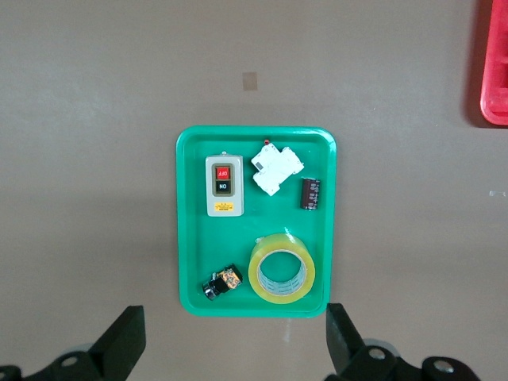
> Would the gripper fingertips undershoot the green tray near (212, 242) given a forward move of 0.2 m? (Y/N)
Y
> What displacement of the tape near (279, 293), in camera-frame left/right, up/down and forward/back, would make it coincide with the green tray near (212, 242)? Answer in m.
0.119 m left, 0.082 m up and 0.029 m forward
